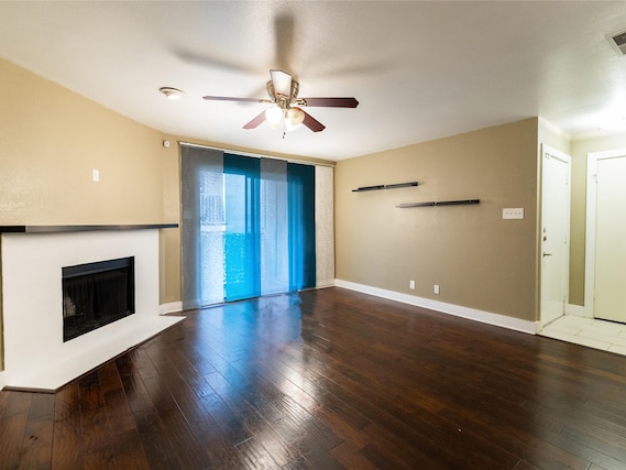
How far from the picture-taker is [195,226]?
4.28 m

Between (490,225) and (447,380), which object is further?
(490,225)

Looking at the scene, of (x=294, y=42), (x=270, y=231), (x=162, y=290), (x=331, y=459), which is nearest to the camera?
(x=331, y=459)

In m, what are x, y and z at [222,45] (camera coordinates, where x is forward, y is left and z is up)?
(2.00, 0.61, 1.29)

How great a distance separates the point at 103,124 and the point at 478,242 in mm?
4604

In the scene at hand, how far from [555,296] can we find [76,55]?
554cm

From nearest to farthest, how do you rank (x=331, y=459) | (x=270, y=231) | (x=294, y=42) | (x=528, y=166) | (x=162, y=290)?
1. (x=331, y=459)
2. (x=294, y=42)
3. (x=528, y=166)
4. (x=162, y=290)
5. (x=270, y=231)

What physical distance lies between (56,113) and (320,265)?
4.31 metres

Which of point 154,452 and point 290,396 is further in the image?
point 290,396

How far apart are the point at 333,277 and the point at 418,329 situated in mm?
2660

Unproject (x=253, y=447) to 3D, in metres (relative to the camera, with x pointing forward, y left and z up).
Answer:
(1.67, 0.34, -1.21)

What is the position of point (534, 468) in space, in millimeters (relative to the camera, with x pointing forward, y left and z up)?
(1480, -1153, -1214)

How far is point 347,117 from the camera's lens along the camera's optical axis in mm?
3322

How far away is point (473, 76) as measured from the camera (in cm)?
236

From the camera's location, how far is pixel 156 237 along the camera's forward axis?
3861mm

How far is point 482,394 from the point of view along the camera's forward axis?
7.00 feet

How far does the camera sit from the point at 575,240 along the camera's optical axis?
399 cm

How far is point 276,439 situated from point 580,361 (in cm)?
285

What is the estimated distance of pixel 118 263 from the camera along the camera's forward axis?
11.0 feet

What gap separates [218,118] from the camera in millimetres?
3400

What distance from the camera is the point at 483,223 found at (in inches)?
145

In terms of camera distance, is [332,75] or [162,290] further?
[162,290]

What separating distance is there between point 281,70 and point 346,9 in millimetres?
675
